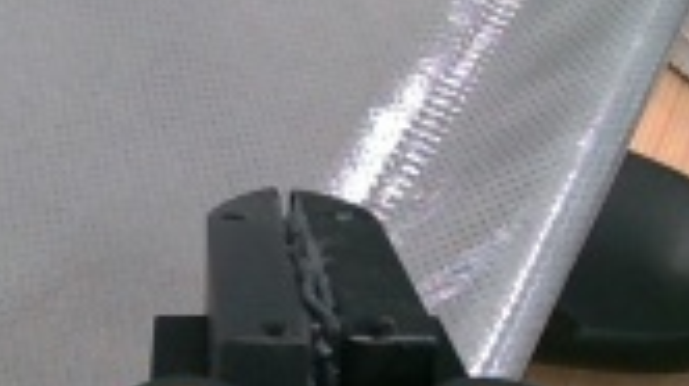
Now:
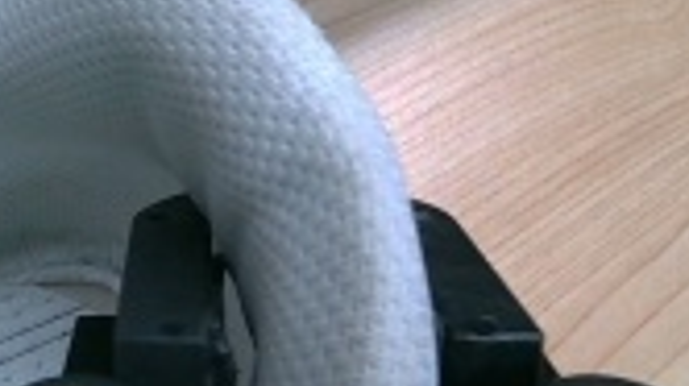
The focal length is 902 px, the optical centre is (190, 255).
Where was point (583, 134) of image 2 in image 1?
out of view
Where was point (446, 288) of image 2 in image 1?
on the gripper
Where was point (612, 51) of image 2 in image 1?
out of view
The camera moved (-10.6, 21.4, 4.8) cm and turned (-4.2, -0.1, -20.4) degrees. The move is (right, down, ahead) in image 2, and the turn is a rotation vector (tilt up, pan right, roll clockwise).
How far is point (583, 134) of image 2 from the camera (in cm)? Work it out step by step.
Same point in image 1: out of view, so can't triangulate
Estimated depth ≈ 19.7 cm
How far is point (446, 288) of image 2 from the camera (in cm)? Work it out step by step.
Same point in image 1: it moves with the camera, so can't triangulate
Estimated depth ≈ 8.4 cm
